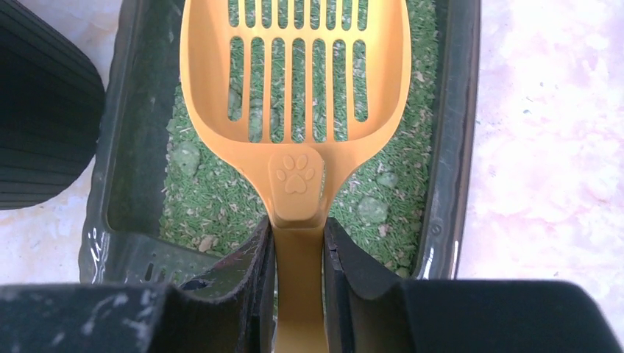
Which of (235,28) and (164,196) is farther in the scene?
(164,196)

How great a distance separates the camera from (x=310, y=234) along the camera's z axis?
0.123 metres

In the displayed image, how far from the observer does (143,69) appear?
25.1 cm

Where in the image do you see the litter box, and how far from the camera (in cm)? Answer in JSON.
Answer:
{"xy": [456, 147], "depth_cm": 19.0}

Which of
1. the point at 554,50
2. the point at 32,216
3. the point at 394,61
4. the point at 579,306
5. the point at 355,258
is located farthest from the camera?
the point at 32,216

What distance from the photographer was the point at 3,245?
30.8cm

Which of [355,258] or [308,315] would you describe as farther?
[308,315]

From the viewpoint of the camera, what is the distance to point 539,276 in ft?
0.841

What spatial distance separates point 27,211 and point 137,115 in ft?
0.568

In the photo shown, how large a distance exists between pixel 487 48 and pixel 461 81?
5.21 inches

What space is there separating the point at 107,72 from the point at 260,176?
286 mm

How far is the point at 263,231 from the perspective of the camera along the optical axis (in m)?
0.120

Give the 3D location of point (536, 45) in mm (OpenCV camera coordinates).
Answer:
(201, -119, 282)

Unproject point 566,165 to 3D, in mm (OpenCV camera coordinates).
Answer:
(215, -12, 266)

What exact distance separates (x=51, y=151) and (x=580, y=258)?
0.446 metres

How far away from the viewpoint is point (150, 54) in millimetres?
258

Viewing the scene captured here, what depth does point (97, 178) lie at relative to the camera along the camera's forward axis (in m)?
0.215

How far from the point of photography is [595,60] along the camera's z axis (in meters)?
0.275
